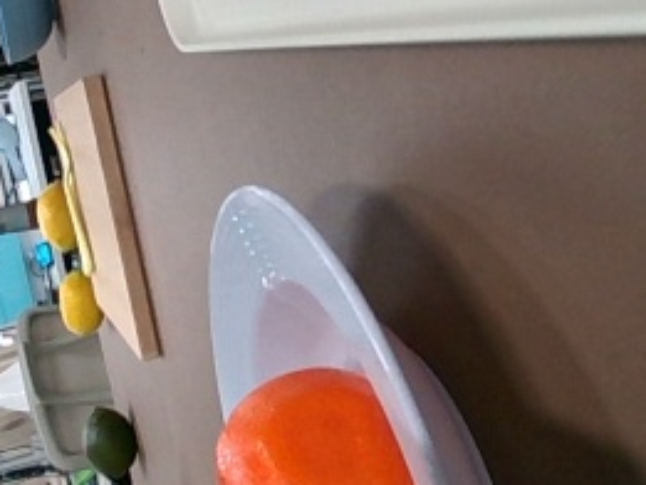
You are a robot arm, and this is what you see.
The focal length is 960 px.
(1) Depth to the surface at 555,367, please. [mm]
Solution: The distance from the camera to the surface at 555,367 is 210 millimeters.
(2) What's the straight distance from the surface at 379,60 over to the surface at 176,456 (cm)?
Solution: The 3D distance between the surface at 379,60 and the surface at 176,456 comes to 65.5 centimeters.
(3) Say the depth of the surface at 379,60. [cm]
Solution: The range from the camera to the surface at 379,60 is 26.2 centimeters.
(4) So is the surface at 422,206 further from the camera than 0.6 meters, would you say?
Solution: No
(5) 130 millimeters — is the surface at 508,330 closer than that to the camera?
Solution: No
